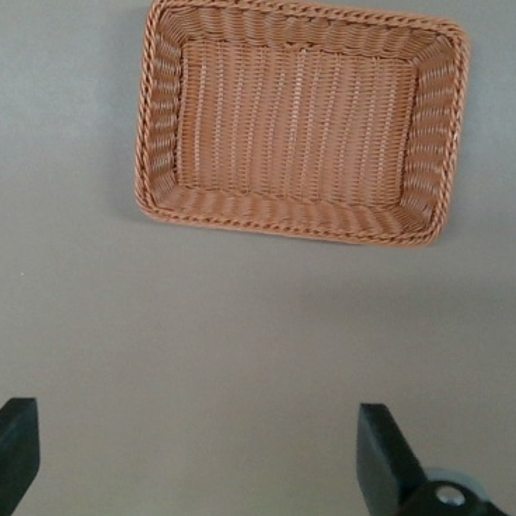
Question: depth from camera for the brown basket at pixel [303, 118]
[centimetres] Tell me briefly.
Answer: That's 64.0 cm.

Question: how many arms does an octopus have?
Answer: An octopus has eight arms.

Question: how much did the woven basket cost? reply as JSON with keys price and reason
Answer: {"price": null, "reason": "can't tell the price from a photo"}

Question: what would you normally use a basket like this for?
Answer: It's normally used for holding or carrying things such as bread, fruit or small household items.

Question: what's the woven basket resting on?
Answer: It's resting on a plain grey surface.

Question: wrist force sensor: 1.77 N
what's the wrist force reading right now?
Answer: The wrist force sensor reads 1.77 N.

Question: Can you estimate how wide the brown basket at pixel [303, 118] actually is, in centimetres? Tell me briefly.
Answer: Just about 34.5 cm.

